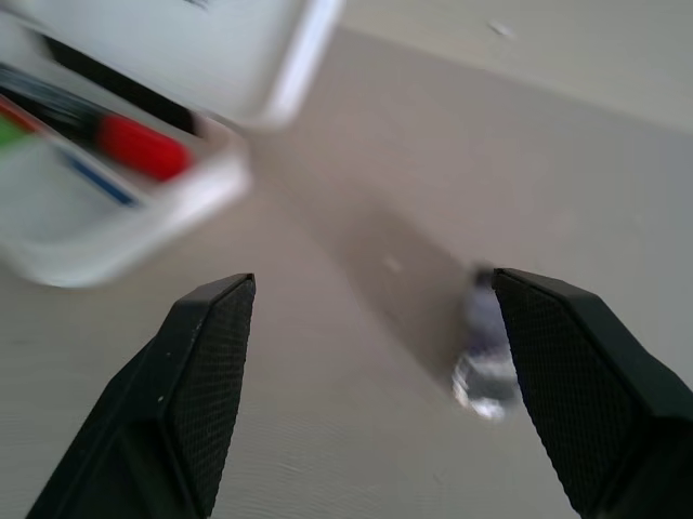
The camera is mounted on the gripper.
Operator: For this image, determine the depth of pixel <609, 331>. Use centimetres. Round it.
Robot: Pixel <609, 331> sits 7cm from the camera.
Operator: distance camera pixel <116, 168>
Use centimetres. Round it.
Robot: From the lens, pixel <116, 168> is about 18cm away.
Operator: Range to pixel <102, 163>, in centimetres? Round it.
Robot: The distance from the camera to pixel <102, 163> is 18cm.
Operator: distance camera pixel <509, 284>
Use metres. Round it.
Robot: The distance from the camera to pixel <509, 284> is 0.10m.
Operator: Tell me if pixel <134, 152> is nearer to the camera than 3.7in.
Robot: No.
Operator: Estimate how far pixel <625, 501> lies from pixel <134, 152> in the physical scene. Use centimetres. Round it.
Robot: Going straight from pixel <134, 152> to pixel <625, 501> covers 18cm.
